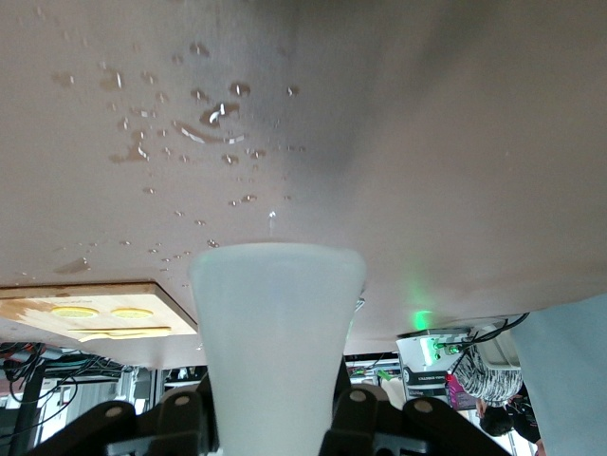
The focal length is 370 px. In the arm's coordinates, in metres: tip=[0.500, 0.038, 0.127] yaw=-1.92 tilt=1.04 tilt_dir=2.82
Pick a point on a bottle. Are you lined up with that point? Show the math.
Bottle: pixel (275, 332)
Going straight down, the gripper lands at: (275, 125)
Gap right in the picture: about 0.000 m
Gap up in the picture: about 0.043 m, after correcting for the viewing angle (in raw pixels, the point is below the landing spot)
Picture right, in the arm's axes = (cos(yaw), sin(yaw)) = (cos(-1.92), sin(-1.92)) = (-0.342, -0.940)
Picture up, in the arm's axes = (-sin(yaw), cos(yaw)) = (0.940, -0.342)
Move = gap right * picture right + gap up * picture up = 0.000 * (-0.342, -0.940) + 0.043 * (0.940, -0.342) = (0.040, -0.015) m
New position = tip + move = (0.500, 0.038) + (0.040, -0.015) = (0.540, 0.023) m
Distance to move = sqrt(0.040^2 + (-0.015)^2) = 0.043 m
Lined up (within 0.02 m)? 0.043 >= 0.02, so no
